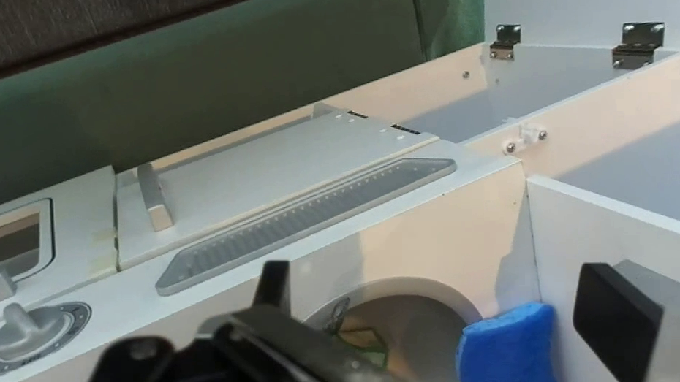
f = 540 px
Question: In the actual world, pixel 269,5 is how far from pixel 84,253? Reply in plain English.
Answer: A string stretched from pixel 269,5 to pixel 84,253 would measure 15.9 in.

Question: Checking: how far is pixel 269,5 from my camera right now? Reply in plain English.
Answer: Relative to the camera, pixel 269,5 sits at a depth of 25.8 in.

Question: Given 9 in, is pixel 126,281 nearer the camera than that?
Answer: No

Question: Estimate how far pixel 126,281 lies from pixel 585,370 in the physical scene. Reply in plain English.
Answer: Taking depth into account, pixel 585,370 and pixel 126,281 are 11.3 in apart.

